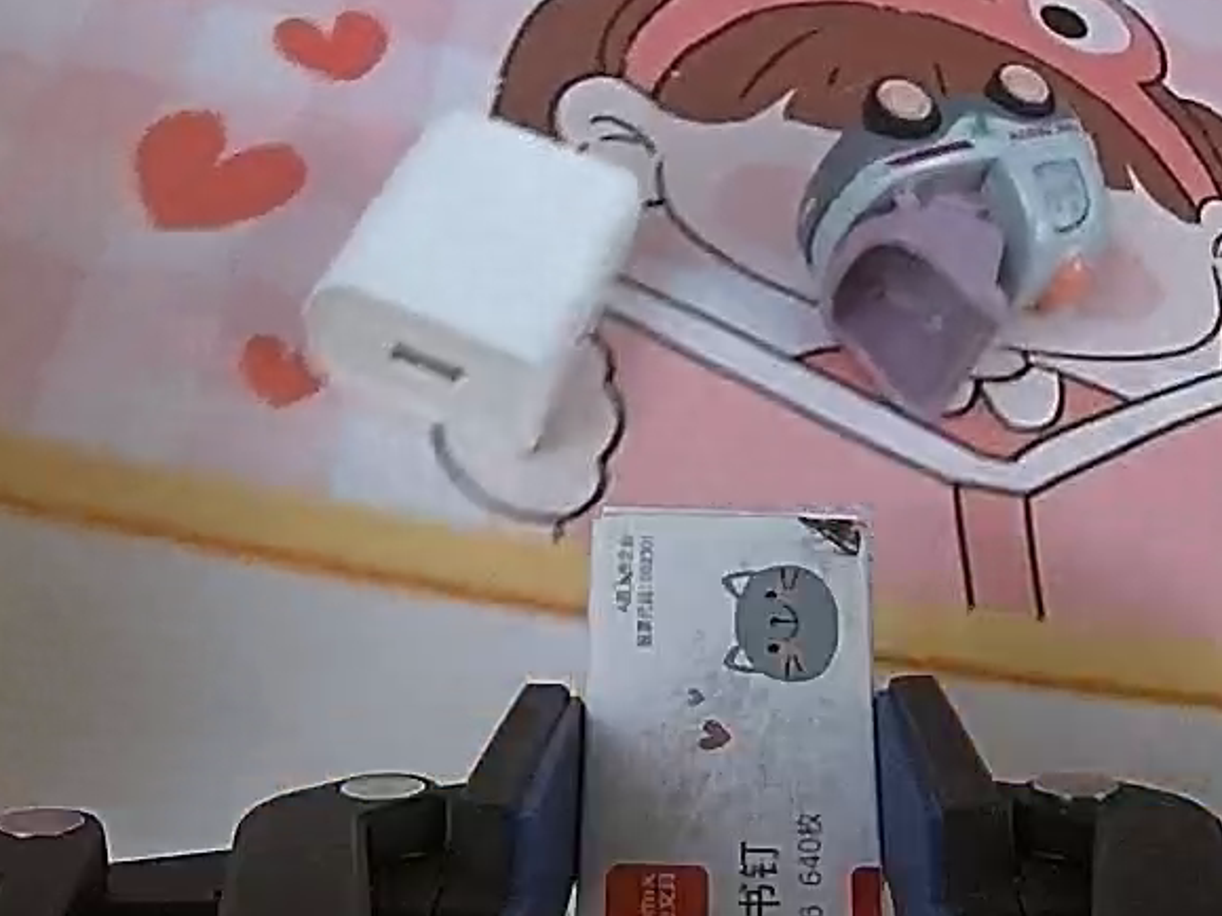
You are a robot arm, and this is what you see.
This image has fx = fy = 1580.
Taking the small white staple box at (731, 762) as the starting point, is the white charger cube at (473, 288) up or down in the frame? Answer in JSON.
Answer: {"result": "up"}
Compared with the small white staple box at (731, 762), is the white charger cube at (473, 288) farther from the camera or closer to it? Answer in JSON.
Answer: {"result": "farther"}
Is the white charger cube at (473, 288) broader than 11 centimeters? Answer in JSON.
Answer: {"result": false}
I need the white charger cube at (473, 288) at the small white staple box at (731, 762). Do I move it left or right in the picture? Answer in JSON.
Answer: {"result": "right"}
